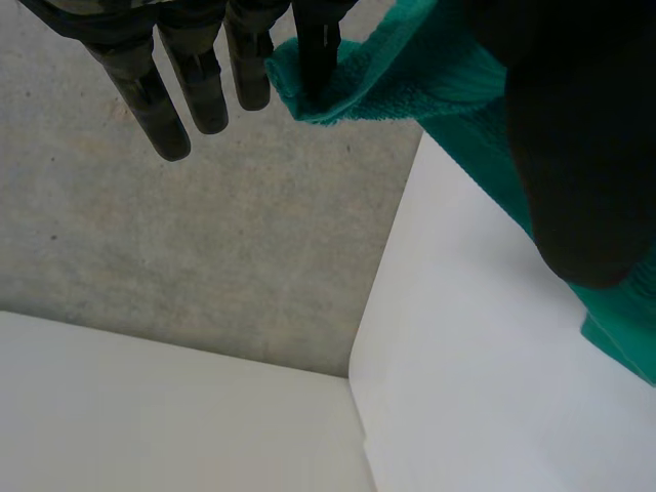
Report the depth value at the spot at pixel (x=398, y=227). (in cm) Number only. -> 59.3
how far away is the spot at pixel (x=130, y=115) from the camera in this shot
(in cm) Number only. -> 53.4
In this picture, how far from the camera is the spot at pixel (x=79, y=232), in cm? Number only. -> 56.7
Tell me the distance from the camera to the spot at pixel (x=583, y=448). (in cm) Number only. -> 21.4
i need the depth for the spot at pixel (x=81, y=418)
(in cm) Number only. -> 43.0
